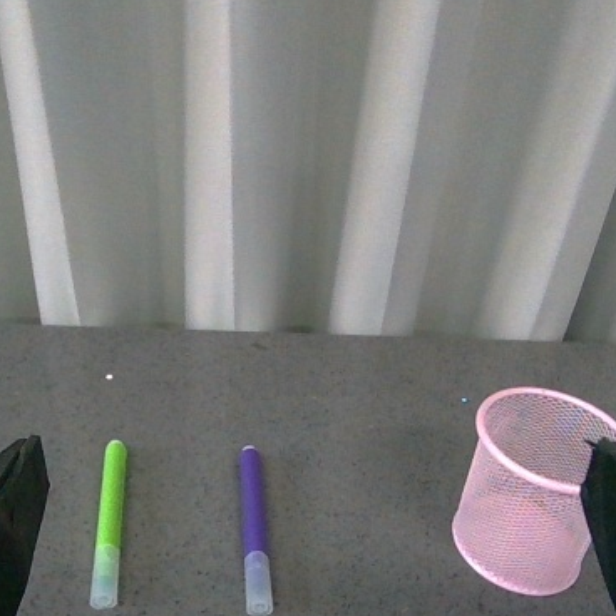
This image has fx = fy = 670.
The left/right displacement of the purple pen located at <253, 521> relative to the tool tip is 4 millimeters left.
